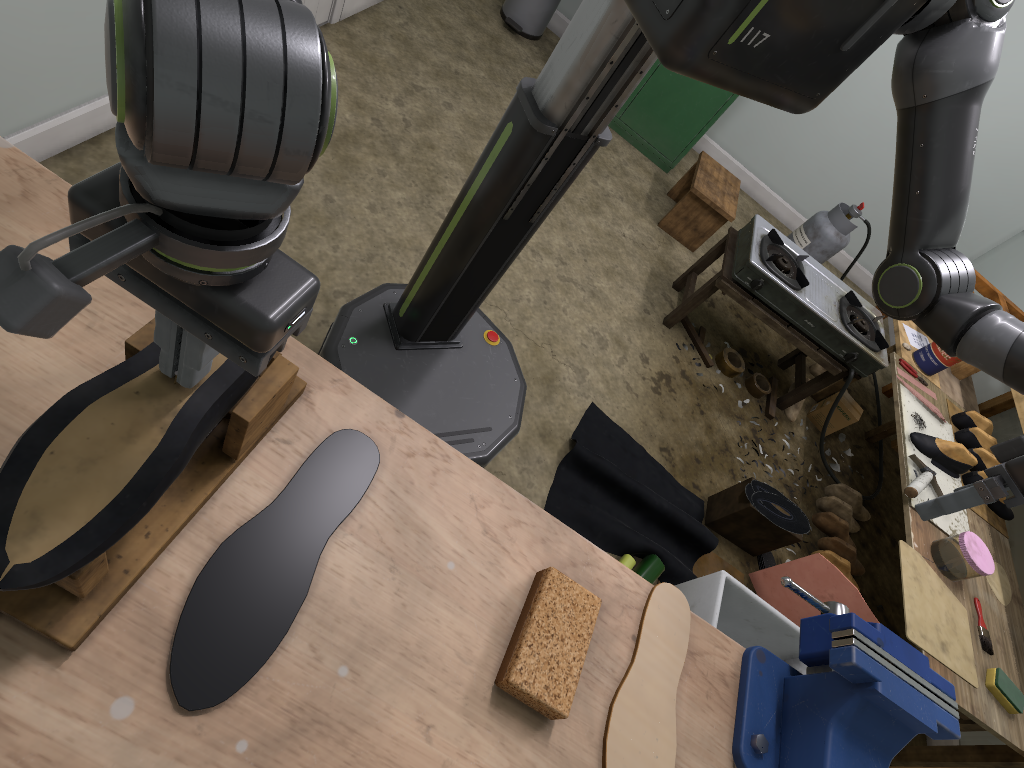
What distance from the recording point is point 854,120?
2.991 metres

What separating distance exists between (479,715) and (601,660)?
13.5 cm

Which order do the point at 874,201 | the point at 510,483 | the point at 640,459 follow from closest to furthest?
the point at 510,483
the point at 640,459
the point at 874,201

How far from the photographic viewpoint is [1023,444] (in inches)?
26.56

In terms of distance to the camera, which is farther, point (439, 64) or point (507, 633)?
point (439, 64)

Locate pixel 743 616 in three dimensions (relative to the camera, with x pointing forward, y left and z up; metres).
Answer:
(1.607, -0.635, -0.638)

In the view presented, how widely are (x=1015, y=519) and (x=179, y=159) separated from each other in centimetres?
285.8

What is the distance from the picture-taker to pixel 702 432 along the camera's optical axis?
2182 mm

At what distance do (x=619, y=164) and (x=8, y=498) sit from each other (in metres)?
2.898

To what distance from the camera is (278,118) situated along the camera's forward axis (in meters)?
0.211

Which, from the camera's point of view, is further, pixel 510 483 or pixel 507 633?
pixel 510 483

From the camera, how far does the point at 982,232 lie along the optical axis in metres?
3.118

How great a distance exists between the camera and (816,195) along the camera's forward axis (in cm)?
329.9

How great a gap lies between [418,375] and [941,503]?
1009mm

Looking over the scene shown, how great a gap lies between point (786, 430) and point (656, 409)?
71.3 cm

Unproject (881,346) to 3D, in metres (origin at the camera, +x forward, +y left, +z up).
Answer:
(2.155, -1.359, 0.138)

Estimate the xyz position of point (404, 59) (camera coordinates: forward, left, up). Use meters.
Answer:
(2.421, 0.444, 1.341)

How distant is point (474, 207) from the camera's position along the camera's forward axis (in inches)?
42.01

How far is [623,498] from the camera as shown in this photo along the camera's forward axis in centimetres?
181.1

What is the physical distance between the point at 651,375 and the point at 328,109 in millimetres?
2065

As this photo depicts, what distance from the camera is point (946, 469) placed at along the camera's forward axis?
1985 millimetres

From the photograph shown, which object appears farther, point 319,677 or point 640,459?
point 640,459

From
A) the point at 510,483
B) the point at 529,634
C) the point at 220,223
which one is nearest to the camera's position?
the point at 220,223
